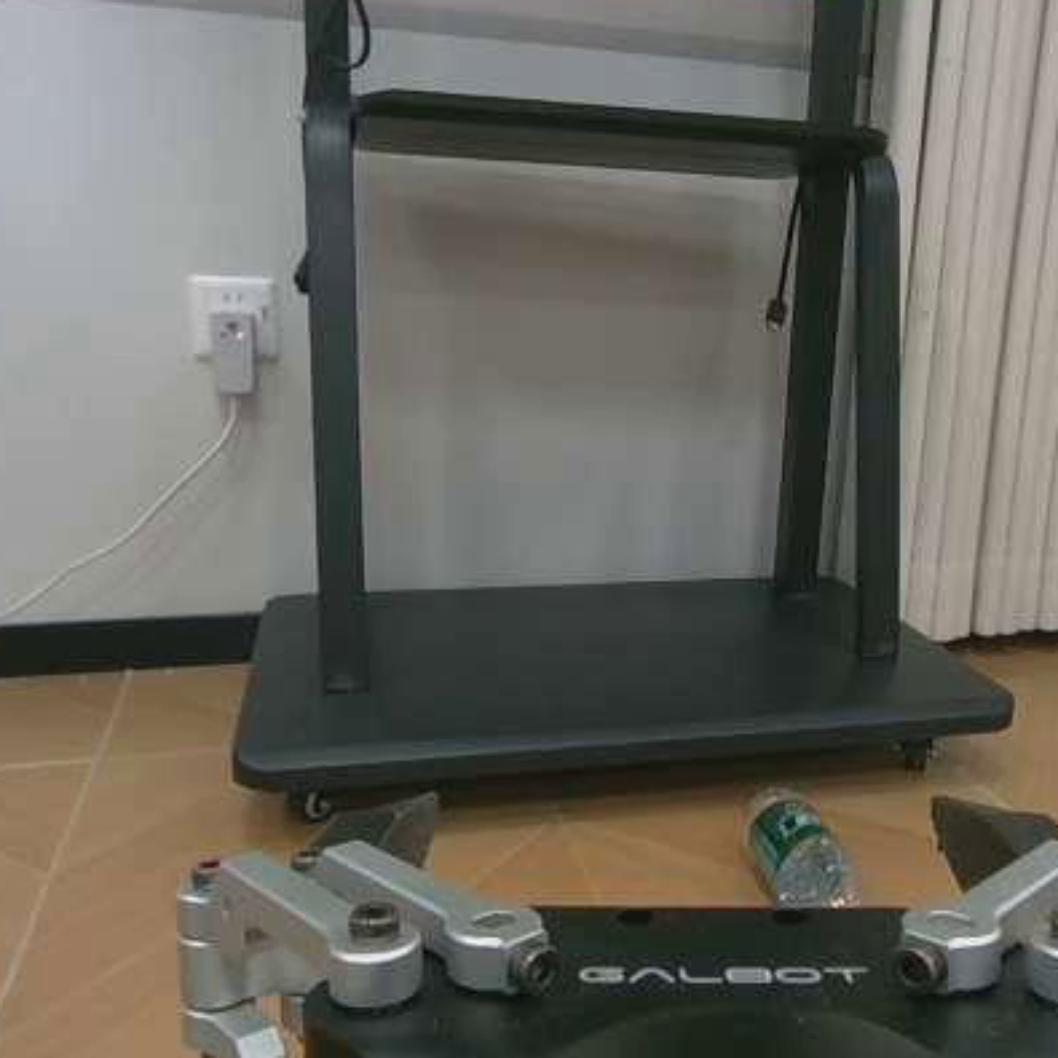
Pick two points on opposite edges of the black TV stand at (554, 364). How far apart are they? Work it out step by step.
Physical size ≈ 55.2 cm
Endpoints: (506, 99), (627, 760)
Size in pixels = √((627 - 506)² + (760 - 99)²) = 672 px
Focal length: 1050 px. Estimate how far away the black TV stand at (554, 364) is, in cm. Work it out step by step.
Distance from the camera = focal length × physical size / size in pixels = 1050 × 55.2 / 672 = 86.2 cm
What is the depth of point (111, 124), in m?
1.032
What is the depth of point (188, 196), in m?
1.070
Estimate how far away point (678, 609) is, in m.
1.195
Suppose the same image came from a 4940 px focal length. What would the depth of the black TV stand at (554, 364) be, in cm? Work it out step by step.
Distance from the camera = focal length × physical size / size in pixels = 4940 × 55.2 / 672 = 405.8 cm
